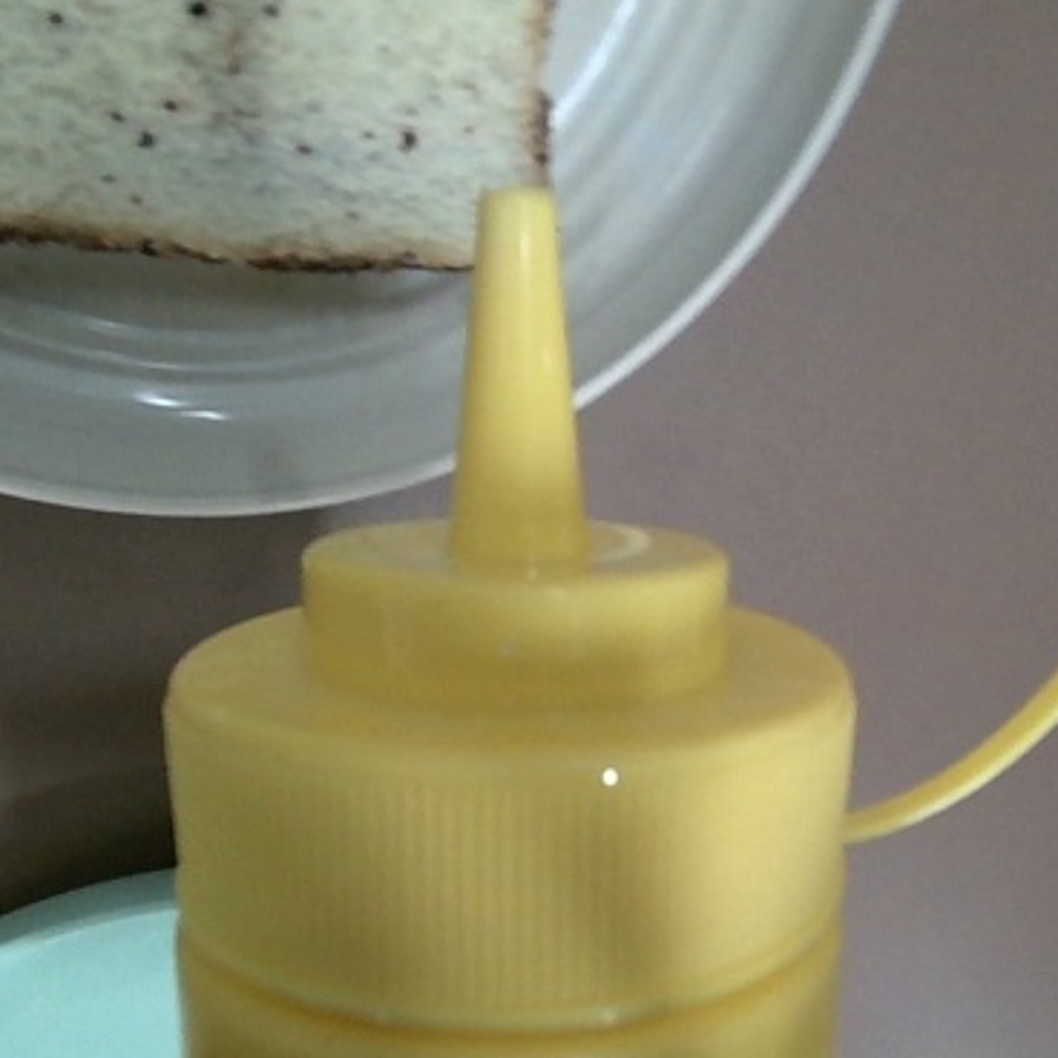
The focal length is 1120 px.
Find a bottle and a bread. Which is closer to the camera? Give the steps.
Bottle: at (513, 849), depth ≈ 7.3 cm
Bread: at (127, 113), depth ≈ 14.8 cm
Compare the depths: 7.3 < 14.8
Closer: bottle
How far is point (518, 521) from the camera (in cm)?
8.7
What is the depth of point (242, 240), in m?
0.162
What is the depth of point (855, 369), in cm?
23.4
